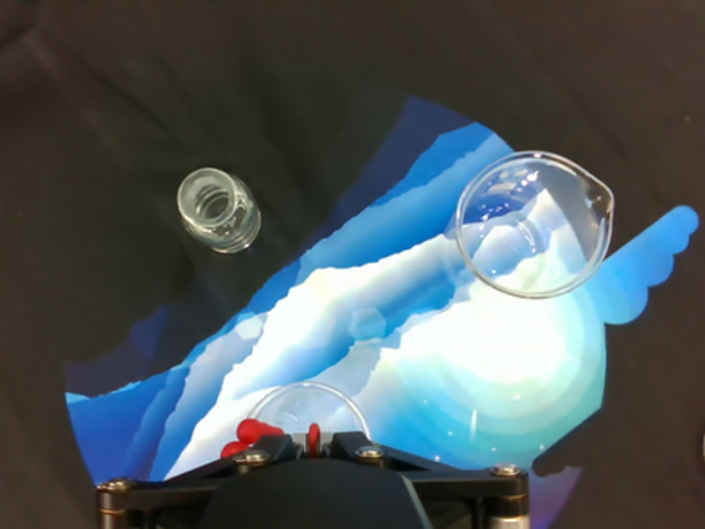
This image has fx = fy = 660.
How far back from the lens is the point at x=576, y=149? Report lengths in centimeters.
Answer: The z-distance from the camera to the point at x=576, y=149 is 46.9 cm.
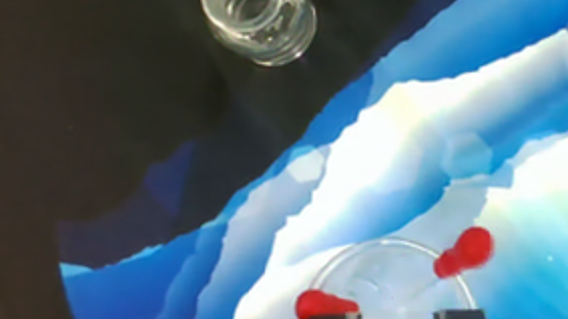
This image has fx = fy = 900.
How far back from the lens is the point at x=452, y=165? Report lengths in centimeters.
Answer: The z-distance from the camera to the point at x=452, y=165 is 44.8 cm.
